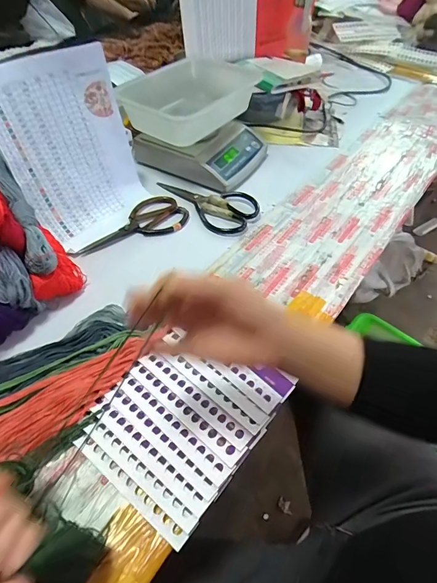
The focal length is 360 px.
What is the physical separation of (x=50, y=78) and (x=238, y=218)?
36.5 cm

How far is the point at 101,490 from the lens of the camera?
0.379 m

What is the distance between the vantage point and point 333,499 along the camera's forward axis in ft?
1.844

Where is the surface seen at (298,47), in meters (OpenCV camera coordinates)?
(0.220, -0.673, 0.987)

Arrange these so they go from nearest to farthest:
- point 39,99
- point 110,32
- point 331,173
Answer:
point 39,99 → point 331,173 → point 110,32

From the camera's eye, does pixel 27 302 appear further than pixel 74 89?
No

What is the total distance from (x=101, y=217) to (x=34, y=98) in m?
0.205

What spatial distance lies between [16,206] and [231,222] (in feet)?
1.132

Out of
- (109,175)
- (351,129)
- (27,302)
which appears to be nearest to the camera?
(27,302)

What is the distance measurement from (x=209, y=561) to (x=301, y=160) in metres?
0.780

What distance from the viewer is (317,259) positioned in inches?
23.74

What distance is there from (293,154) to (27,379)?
721 mm

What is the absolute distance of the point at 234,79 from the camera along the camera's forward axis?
2.690ft

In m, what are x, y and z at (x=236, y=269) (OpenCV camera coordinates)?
(0.030, -0.036, 0.583)

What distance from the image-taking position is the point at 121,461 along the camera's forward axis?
1.274ft

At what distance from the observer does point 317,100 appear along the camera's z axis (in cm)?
94.3

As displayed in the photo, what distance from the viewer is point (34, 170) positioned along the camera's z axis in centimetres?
57.1

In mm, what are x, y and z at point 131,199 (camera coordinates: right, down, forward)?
(-170, -178, 696)

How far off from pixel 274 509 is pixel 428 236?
1.388 metres

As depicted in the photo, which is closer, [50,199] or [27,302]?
[27,302]

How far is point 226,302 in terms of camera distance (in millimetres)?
299

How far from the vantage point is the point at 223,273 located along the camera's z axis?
22.95 inches

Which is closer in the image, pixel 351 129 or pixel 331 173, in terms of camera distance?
pixel 331 173
